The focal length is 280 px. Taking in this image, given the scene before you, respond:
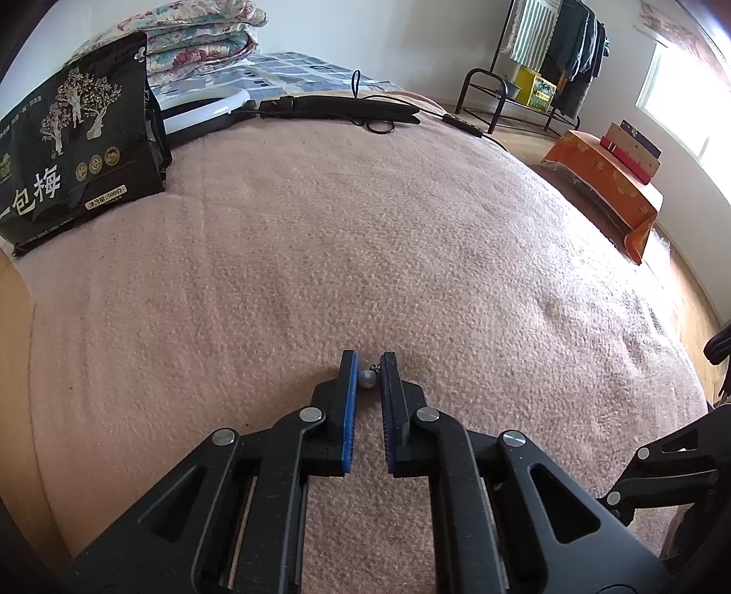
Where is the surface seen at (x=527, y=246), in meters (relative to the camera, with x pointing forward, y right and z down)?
(0.205, 0.133, -0.034)

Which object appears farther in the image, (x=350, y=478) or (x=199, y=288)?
(x=199, y=288)

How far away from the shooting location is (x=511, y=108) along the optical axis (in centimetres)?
180.4

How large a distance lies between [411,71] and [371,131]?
1.671 metres

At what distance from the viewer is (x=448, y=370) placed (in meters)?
0.131

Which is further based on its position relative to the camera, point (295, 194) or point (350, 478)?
point (295, 194)

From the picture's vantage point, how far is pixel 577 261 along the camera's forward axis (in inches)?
8.32

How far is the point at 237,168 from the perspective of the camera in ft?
0.703

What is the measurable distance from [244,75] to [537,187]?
0.758 meters

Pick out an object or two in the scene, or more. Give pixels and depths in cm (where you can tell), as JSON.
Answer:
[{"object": "small pearl earring", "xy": [366, 379], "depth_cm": 11.7}, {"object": "black cable", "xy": [380, 132]}, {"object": "black pouch", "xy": [73, 155]}, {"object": "pink fleece blanket", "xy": [319, 228], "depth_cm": 17.8}, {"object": "orange-draped bench", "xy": [612, 192]}, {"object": "clothes rack", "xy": [548, 60]}]

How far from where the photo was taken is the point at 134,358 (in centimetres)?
10.4

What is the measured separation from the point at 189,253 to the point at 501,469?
0.187 m

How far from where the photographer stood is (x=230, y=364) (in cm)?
11.5

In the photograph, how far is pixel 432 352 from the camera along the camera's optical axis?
0.444 feet

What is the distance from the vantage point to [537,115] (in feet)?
6.452

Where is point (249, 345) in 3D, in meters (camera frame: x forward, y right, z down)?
(0.123, -0.055, 0.027)

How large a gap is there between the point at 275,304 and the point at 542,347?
0.519 feet

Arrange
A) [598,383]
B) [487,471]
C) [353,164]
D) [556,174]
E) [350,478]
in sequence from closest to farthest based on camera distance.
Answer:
1. [487,471]
2. [350,478]
3. [598,383]
4. [353,164]
5. [556,174]
